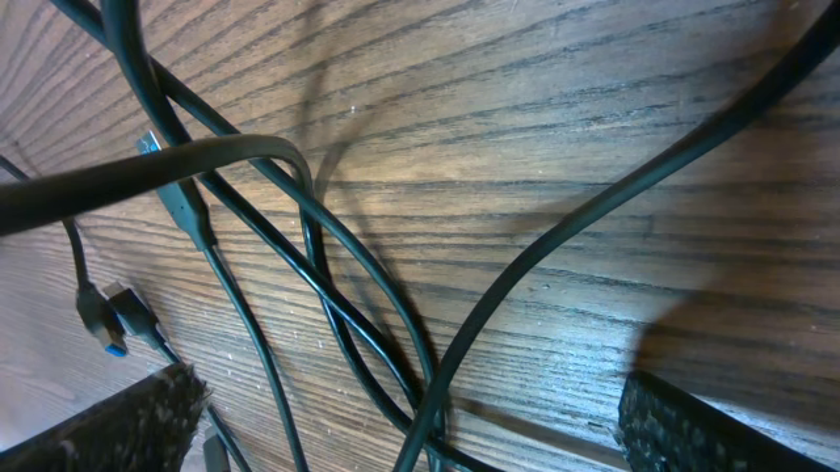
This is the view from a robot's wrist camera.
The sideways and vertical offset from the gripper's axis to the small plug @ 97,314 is 16.4 centimetres to the left and 5.6 centimetres down.
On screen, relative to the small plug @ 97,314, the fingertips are lower.
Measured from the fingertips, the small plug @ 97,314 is 20.4 centimetres away.
